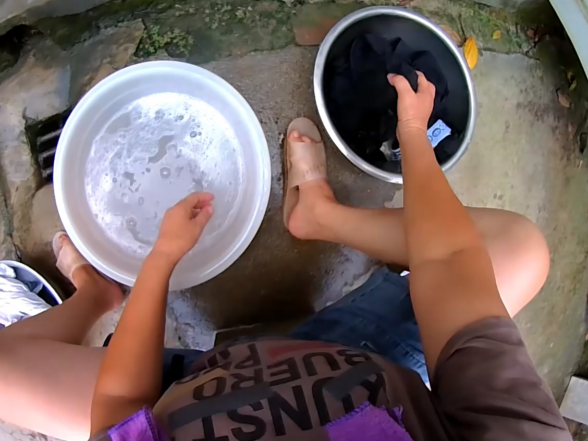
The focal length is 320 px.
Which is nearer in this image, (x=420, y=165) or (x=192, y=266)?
(x=420, y=165)

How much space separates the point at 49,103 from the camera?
637mm

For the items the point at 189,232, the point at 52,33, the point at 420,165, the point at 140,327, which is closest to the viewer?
the point at 140,327

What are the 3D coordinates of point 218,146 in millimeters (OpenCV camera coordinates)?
(-139, -139, 581)

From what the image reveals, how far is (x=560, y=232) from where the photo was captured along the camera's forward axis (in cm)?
85.6

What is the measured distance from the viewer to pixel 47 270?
0.687m

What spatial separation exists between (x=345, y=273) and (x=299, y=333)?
292mm

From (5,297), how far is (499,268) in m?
1.021

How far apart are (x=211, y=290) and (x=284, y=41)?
1.942 ft

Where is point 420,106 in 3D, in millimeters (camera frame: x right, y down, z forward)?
(194, -173, 444)

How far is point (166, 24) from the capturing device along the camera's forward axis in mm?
600

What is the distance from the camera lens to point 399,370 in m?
0.260

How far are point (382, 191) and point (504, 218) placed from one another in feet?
1.326

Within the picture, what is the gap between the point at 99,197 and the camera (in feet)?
1.795

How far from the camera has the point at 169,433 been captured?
20.2cm

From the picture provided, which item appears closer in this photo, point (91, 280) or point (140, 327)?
point (140, 327)

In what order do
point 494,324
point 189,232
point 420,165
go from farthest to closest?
point 189,232 → point 420,165 → point 494,324

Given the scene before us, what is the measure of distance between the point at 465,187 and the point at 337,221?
419 millimetres

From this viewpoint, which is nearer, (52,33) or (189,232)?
(189,232)

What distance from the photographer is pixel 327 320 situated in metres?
0.469

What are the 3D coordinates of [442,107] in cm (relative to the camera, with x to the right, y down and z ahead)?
(33.1, -25.0, 62.9)

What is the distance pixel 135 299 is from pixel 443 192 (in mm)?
415

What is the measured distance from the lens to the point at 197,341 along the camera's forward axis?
731 millimetres
